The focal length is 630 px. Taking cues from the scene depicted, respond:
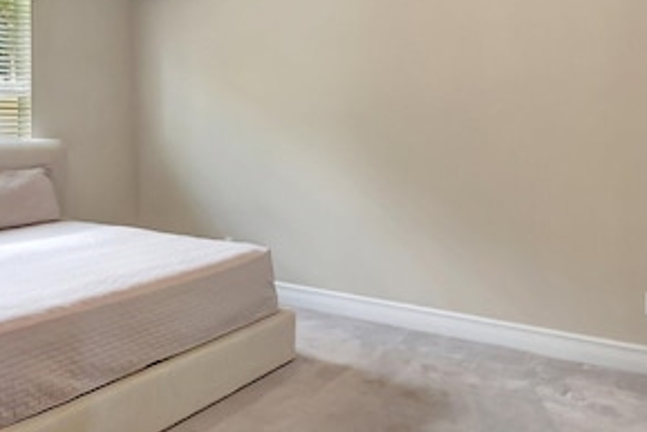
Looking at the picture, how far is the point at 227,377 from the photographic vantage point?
9.43ft

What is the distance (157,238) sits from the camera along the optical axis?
338 cm

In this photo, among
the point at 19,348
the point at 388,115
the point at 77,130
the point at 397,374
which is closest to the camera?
the point at 19,348

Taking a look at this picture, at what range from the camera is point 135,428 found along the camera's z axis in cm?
241

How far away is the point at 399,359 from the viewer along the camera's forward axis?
347 centimetres

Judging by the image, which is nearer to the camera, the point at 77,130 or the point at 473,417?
the point at 473,417

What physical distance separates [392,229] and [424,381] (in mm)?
1030

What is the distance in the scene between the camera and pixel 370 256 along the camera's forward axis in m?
4.06

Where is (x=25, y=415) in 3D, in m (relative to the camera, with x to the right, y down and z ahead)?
(-0.97, 0.63, 2.04)

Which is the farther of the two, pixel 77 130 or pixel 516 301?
pixel 77 130

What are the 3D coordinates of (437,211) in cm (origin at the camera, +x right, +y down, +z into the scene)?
(64, -5, 380)

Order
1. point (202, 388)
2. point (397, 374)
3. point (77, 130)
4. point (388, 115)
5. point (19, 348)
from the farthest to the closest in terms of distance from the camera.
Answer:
point (77, 130) → point (388, 115) → point (397, 374) → point (202, 388) → point (19, 348)

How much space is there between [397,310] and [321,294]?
1.77 ft

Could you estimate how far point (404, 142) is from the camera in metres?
3.85

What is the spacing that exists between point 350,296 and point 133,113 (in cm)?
235

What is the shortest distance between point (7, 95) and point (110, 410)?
2.79 metres

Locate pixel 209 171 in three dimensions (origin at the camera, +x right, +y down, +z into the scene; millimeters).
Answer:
(-879, -348, 4690)

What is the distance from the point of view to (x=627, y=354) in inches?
134

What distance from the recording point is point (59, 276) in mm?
2541

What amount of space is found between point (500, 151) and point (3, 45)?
10.9 ft

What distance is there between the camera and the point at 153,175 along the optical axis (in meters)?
5.01

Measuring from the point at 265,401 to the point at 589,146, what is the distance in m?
2.02

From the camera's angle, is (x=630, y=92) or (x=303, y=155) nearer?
(x=630, y=92)
